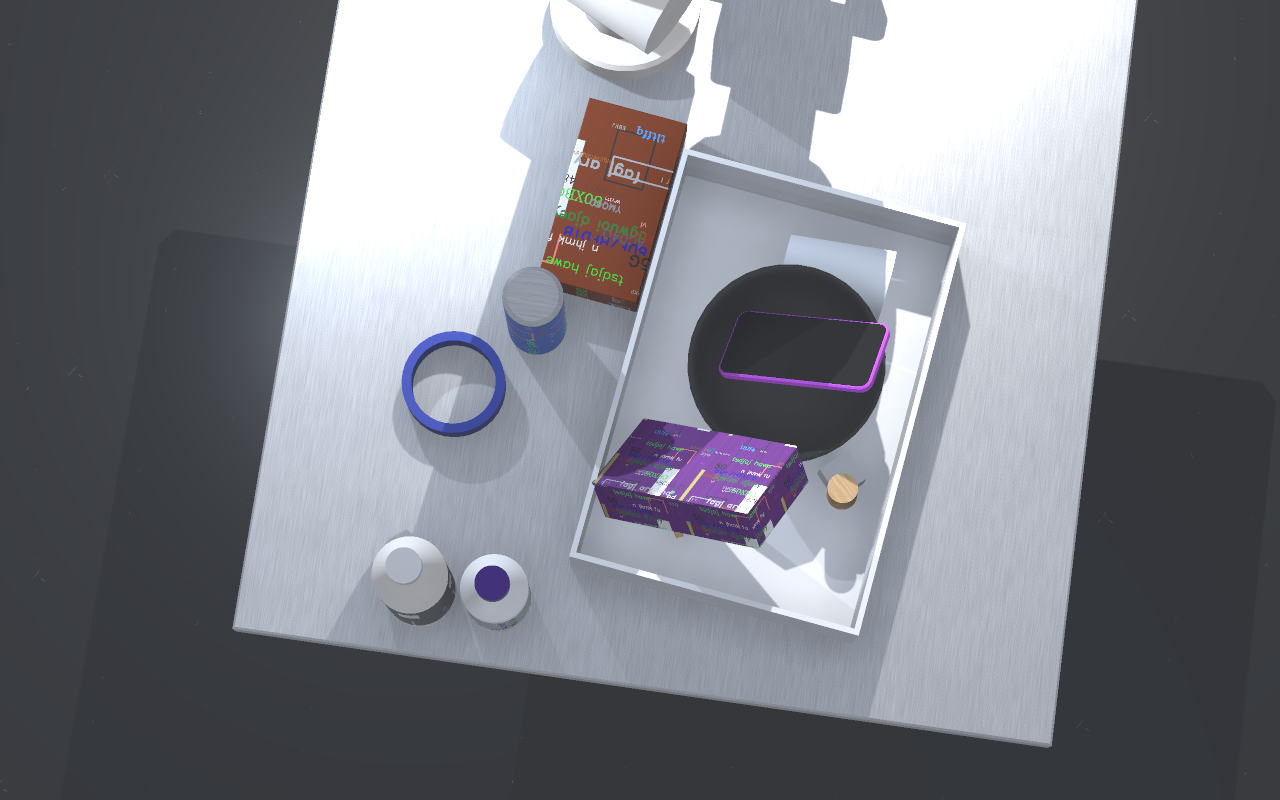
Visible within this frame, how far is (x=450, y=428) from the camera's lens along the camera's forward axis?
248.0 centimetres

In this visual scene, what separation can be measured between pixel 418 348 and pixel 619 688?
88.1 centimetres

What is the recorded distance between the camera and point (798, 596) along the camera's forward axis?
97.52 inches

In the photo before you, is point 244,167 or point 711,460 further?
point 244,167

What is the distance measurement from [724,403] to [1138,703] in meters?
0.998

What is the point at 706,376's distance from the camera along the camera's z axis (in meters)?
2.476

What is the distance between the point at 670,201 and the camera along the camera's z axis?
2.466 m

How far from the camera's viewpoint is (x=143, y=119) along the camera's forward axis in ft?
11.100

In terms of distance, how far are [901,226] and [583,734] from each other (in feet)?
3.188

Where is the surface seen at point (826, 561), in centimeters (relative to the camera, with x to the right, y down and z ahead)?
(16.7, 14.5, 248.3)

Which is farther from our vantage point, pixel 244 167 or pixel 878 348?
pixel 244 167

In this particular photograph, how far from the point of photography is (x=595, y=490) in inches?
95.46

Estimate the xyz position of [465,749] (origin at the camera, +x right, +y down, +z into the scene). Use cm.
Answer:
(-20.5, 41.0, 325.2)

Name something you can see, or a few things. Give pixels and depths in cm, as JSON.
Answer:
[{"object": "box", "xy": [613, 203], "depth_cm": 250.3}]

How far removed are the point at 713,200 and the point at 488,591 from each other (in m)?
0.440

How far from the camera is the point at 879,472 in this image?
8.192 ft

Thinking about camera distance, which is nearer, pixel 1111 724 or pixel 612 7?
pixel 612 7

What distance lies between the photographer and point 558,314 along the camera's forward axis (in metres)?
2.397
